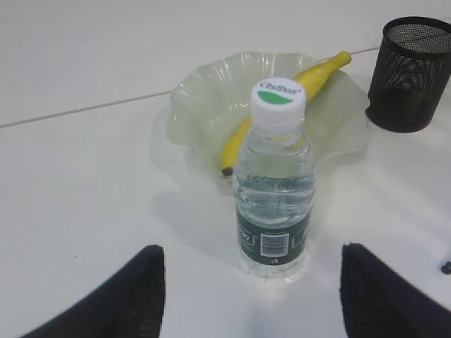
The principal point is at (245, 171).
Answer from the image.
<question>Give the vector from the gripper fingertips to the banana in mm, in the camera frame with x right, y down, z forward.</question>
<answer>(76, -139, 309)</answer>
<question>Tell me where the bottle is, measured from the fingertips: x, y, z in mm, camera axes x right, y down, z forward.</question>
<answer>(15, -31, 120)</answer>
